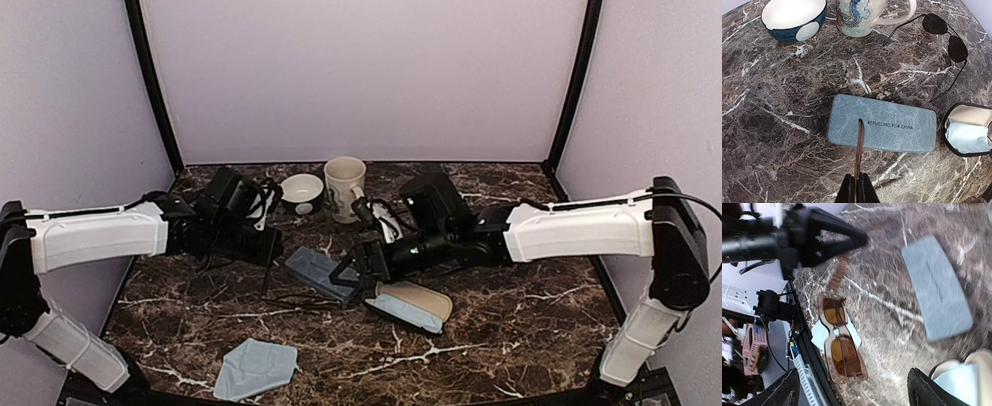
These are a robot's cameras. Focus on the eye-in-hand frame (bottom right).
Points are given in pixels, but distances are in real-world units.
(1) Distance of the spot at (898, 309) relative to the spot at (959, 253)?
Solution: I'd say 15.0 centimeters.
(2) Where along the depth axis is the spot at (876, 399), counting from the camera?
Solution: It's about 22.1 centimeters away.
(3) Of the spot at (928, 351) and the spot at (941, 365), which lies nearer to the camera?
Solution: The spot at (941, 365) is closest.
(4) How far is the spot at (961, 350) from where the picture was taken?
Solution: I'd say 15.9 centimeters.
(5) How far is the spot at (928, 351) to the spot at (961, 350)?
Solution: roughly 5.2 centimeters
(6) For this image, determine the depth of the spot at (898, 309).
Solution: 24.4 centimeters or so.
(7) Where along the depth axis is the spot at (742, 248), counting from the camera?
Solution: I'd estimate 12.6 centimeters.
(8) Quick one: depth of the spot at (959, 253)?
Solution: Estimated at 18.8 centimeters.
